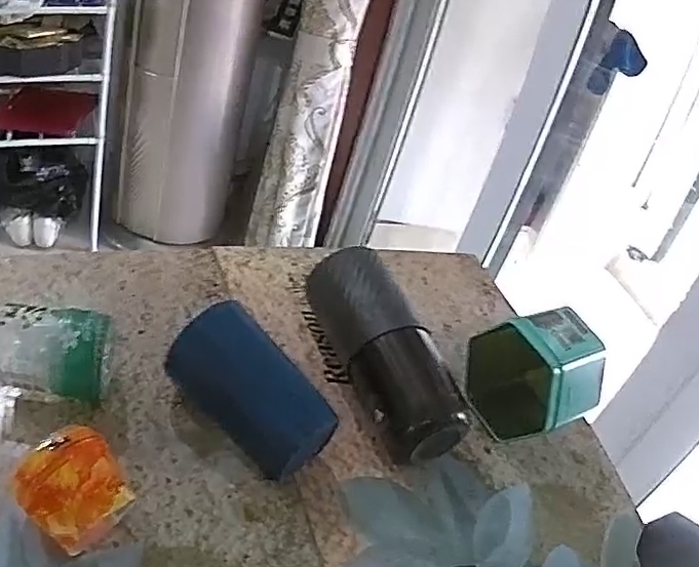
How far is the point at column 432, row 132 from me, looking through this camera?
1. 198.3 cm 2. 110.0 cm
1.
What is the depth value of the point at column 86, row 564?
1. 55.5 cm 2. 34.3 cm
2.
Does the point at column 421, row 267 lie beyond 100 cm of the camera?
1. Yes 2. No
2.
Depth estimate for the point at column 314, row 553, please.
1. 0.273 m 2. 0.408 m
2.
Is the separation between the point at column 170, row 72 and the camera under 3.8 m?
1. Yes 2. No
1.
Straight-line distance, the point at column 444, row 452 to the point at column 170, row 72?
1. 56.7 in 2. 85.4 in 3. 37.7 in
1.
